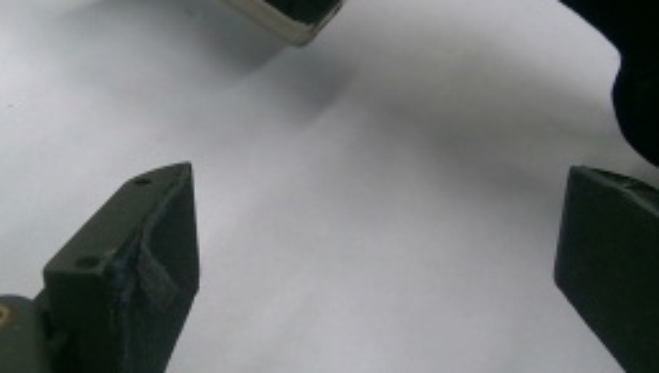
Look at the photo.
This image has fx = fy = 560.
(1) Less than 9.3 centimetres from the camera: is that where pixel (x=361, y=223) is? Yes or no?
Solution: no
(2) What's the distance from my viewpoint to pixel (x=223, y=123) in centimetres?
Solution: 23.1 centimetres
(3) Give me the depth of pixel (x=496, y=72). Measure in centimetres.
Solution: 32.3 centimetres
(4) Estimate depth: pixel (x=190, y=95). Measure in centimetres.
Solution: 23.4 centimetres
(5) How far is pixel (x=136, y=6) to pixel (x=361, y=223) in centimetres?
Solution: 14.6 centimetres
(6) Depth reading at pixel (x=62, y=8) in centimetres?
Solution: 24.1 centimetres
(7) I want to know how far pixel (x=136, y=6) is from the camera. Measure in centimetres.
Solution: 25.7 centimetres
(8) What's the distance to pixel (x=404, y=175) from the camera position in centimetres?
Solution: 24.8 centimetres
